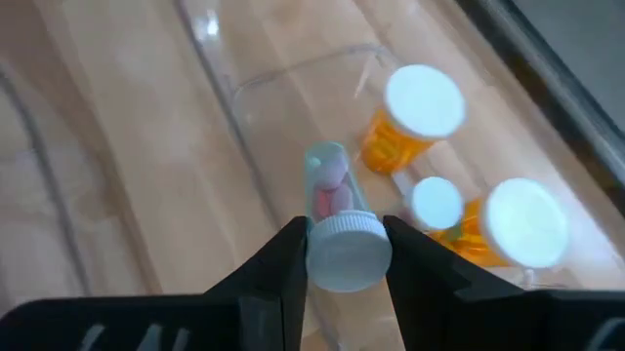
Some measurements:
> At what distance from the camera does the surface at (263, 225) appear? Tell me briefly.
In camera coordinates, the surface at (263, 225) has a depth of 20.0 centimeters.
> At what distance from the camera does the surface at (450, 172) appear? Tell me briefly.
In camera coordinates, the surface at (450, 172) has a depth of 22.5 centimeters.
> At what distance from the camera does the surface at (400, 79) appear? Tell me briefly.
In camera coordinates, the surface at (400, 79) has a depth of 16.3 centimeters.
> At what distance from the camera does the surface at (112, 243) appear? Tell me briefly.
In camera coordinates, the surface at (112, 243) has a depth of 18.6 centimeters.
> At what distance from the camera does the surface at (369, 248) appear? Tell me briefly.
In camera coordinates, the surface at (369, 248) has a depth of 8.8 centimeters.
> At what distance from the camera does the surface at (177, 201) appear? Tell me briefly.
In camera coordinates, the surface at (177, 201) has a depth of 19.9 centimeters.
